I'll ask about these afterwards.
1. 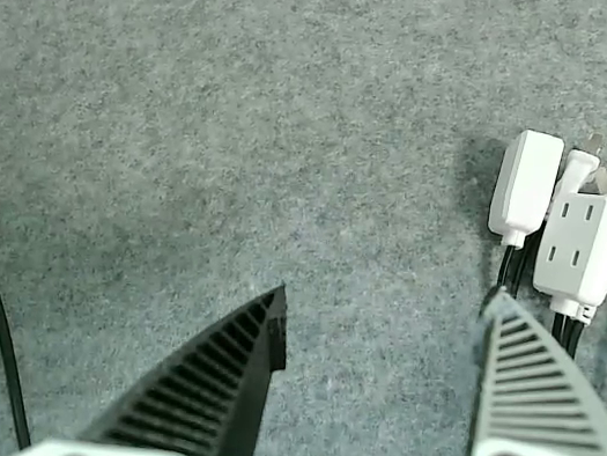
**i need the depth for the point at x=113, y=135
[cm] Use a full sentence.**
The point at x=113, y=135 lies at roughly 30 centimetres from the camera.

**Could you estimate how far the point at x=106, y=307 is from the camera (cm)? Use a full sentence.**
By my estimate, the point at x=106, y=307 is 26 centimetres from the camera.

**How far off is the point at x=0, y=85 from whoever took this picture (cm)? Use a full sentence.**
The camera depth at the point at x=0, y=85 is 31 centimetres.

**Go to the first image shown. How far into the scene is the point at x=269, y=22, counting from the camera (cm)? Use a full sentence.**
The camera depth at the point at x=269, y=22 is 32 centimetres.

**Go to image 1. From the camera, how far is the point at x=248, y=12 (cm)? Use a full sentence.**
Relative to the camera, the point at x=248, y=12 sits at a depth of 32 centimetres.

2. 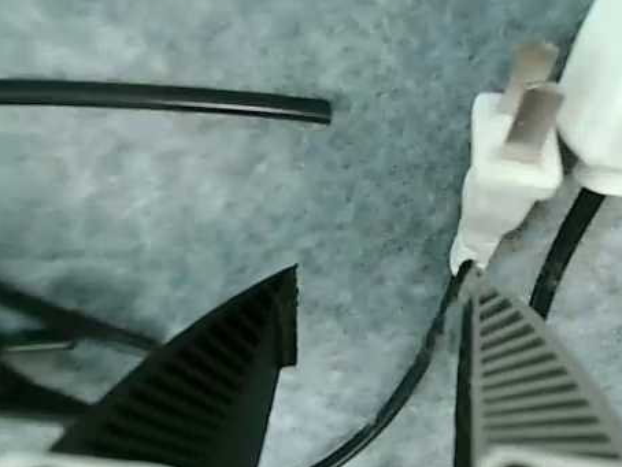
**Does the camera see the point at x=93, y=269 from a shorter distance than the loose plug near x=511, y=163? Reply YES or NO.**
NO

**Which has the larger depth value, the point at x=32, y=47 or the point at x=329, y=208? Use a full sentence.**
Checking the point at x=32, y=47 against the point at x=329, y=208, the farther from the camera turns out to be the point at x=329, y=208.

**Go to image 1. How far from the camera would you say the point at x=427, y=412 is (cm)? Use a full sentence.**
The point at x=427, y=412 has a depth from the camera of 24 centimetres.

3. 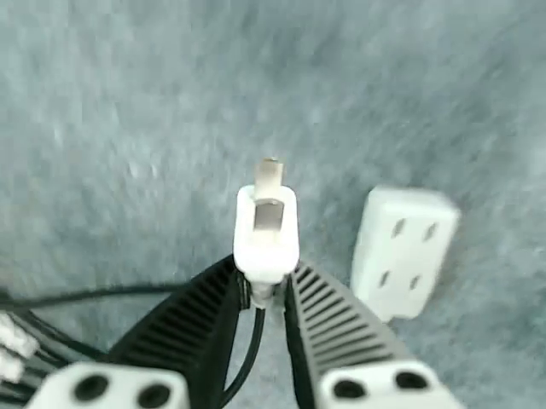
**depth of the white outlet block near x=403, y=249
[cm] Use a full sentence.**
The picture puts the white outlet block near x=403, y=249 at a depth of 14 centimetres.

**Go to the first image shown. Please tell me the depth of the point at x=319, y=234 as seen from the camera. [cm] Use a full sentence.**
The point at x=319, y=234 appears at a camera distance of 27 centimetres.

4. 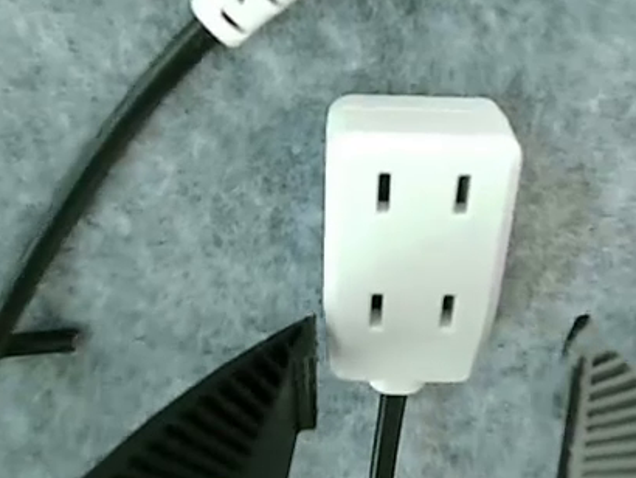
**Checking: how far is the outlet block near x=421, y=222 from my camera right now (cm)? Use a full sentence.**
Measured from the camera, the outlet block near x=421, y=222 is 11 centimetres away.

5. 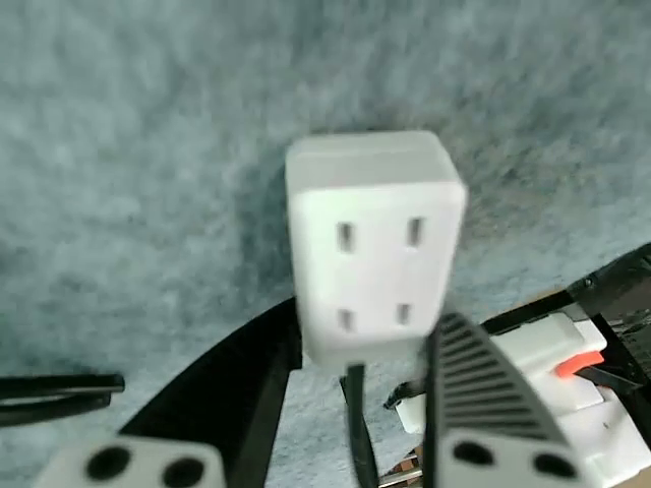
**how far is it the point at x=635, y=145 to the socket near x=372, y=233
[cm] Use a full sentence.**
The socket near x=372, y=233 lies at a distance from the point at x=635, y=145 of about 9 centimetres.

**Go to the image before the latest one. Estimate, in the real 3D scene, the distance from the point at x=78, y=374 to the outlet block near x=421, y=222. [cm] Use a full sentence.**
As the crow flies, the point at x=78, y=374 to the outlet block near x=421, y=222 is 8 centimetres.

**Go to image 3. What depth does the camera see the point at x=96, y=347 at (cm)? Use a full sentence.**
By my estimate, the point at x=96, y=347 is 19 centimetres from the camera.

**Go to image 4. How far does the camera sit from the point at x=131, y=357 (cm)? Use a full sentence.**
Looking through the camera, the point at x=131, y=357 is about 15 centimetres away.

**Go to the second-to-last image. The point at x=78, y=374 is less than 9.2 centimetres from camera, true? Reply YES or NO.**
NO

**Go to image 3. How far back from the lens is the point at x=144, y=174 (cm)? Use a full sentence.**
The point at x=144, y=174 sits 16 centimetres from the camera.

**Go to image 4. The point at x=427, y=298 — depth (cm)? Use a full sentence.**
By my estimate, the point at x=427, y=298 is 12 centimetres from the camera.

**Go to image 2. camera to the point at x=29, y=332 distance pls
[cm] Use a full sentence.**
Seen from the camera, the point at x=29, y=332 lies at a depth of 14 centimetres.

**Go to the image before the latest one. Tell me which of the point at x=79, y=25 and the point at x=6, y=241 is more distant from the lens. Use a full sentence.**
Comparing the point at x=79, y=25 with the point at x=6, y=241, the object at greater depth is the point at x=6, y=241.

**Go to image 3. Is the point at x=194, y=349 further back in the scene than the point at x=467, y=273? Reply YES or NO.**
NO

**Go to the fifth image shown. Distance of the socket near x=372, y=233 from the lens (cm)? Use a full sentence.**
The distance from the camera to the socket near x=372, y=233 comes out to 8 centimetres.

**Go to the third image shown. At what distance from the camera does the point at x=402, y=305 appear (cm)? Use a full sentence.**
Along the camera's viewing axis, the point at x=402, y=305 is 15 centimetres out.

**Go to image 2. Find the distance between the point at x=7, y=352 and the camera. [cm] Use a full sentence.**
From where the picture was taken, the point at x=7, y=352 is about 14 centimetres away.

